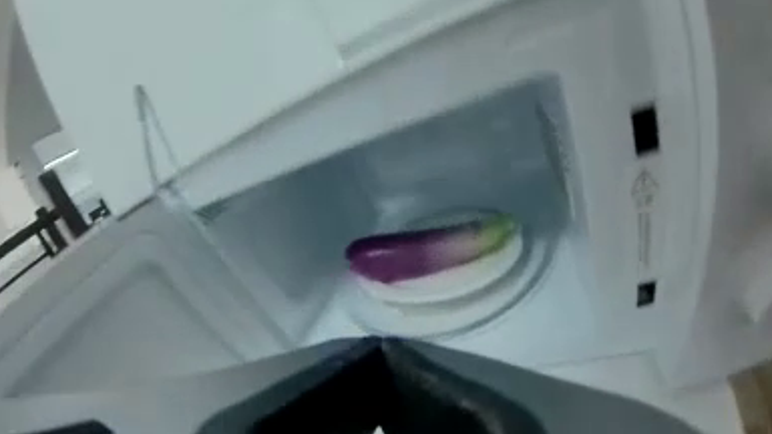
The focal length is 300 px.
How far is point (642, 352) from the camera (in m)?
0.166
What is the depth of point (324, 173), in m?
0.397
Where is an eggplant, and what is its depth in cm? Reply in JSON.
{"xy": [407, 254], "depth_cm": 28.0}
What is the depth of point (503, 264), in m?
0.251
